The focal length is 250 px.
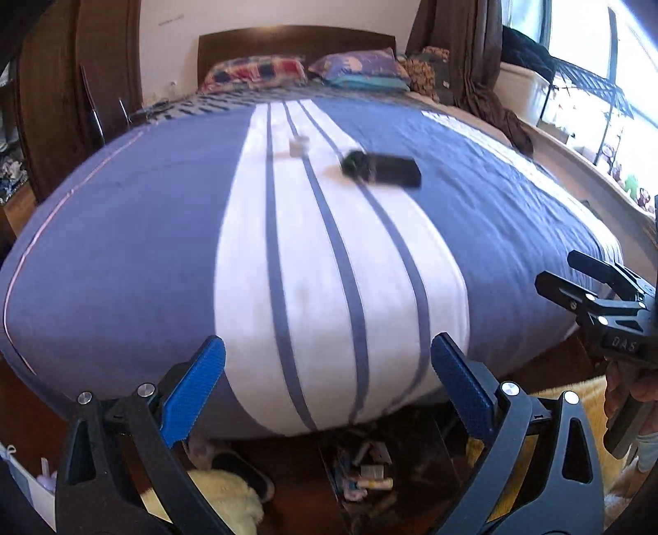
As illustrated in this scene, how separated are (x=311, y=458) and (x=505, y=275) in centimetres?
54.1

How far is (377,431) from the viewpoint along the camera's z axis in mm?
498

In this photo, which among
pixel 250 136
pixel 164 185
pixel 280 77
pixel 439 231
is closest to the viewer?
pixel 439 231

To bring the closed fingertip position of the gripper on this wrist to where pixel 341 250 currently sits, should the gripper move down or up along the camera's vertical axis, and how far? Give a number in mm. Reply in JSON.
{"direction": "up", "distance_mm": 47}

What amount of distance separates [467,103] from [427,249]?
1506 millimetres

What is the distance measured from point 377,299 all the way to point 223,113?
2.570 ft

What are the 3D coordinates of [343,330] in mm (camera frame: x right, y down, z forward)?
(9, 44, 171)

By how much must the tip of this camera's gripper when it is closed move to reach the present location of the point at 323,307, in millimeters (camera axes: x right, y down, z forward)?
(-4, -6, 43)

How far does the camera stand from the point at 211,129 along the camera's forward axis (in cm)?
50.6

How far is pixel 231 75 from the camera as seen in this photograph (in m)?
1.10

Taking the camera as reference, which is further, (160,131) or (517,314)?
(160,131)

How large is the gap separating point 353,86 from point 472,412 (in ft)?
5.38

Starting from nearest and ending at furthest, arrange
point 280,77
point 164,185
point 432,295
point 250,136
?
point 432,295
point 164,185
point 250,136
point 280,77

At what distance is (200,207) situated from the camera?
0.24 metres

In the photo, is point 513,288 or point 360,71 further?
point 360,71

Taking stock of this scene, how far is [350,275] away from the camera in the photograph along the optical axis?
0.616ft

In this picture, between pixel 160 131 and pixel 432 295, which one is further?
pixel 160 131

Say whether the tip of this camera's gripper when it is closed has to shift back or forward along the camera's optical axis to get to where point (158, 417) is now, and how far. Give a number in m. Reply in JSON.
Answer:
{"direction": "back", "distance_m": 0.076}

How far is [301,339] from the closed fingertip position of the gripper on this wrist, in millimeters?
43

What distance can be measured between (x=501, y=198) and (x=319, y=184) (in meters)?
0.27

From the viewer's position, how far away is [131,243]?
20.2 cm

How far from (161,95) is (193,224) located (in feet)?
6.70

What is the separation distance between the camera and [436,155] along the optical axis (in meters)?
0.40

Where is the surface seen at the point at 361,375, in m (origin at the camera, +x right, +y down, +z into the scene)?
(0.024, 0.083, 0.179)

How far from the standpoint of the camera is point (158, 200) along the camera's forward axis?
0.26 m

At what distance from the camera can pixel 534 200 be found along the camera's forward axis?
347 mm

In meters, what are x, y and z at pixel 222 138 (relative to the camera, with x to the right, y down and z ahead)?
(-0.216, -0.254, 0.431)
